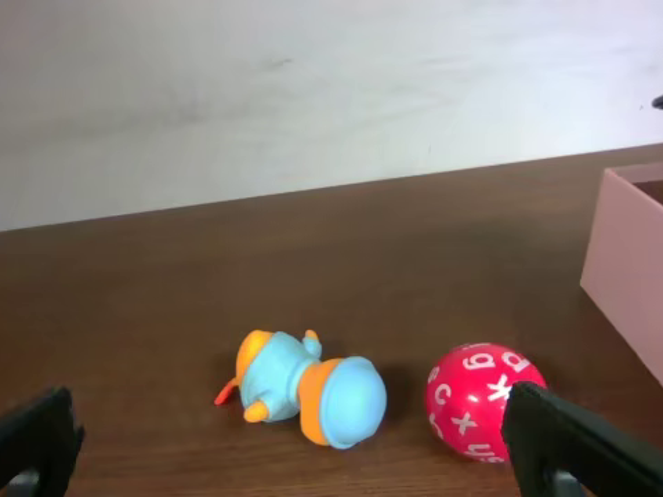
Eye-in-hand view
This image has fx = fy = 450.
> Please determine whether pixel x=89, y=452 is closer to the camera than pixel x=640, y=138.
Yes.
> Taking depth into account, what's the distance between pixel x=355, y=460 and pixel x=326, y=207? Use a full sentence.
Measured in 3D, the distance from pixel x=355, y=460 to pixel x=326, y=207 is 34.8 centimeters.
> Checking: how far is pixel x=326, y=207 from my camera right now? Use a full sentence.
From the look of it, pixel x=326, y=207 is 56.5 centimeters from the camera.
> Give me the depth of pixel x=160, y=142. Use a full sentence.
Pixel x=160, y=142 is at a depth of 58.0 centimeters.
